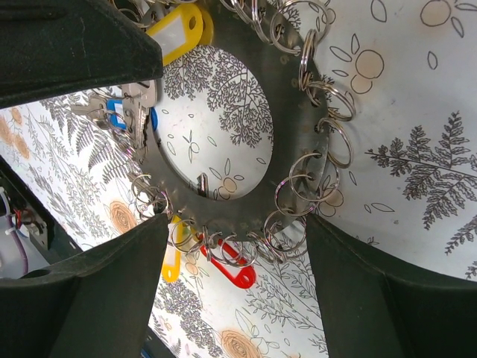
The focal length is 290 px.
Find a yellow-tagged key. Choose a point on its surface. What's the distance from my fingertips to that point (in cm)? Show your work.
Where the fingertips would meet: pixel (236, 220), depth ≈ 14.9 cm
Yellow-tagged key: pixel (177, 33), depth ≈ 14.5 cm
Ahead = object depth - fingertip depth = 14.5 - 14.9 = -0.4 cm
Right of the fingertips ≈ -2.9 cm
Down from the fingertips ≈ -9.3 cm
Total distance = √(ahead² + right² + down²) = √((-0.4)² + (-2.9)² + (-9.3)²) = 9.7 cm
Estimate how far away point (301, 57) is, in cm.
12.4
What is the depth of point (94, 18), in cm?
9.2
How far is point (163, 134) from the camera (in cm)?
19.0
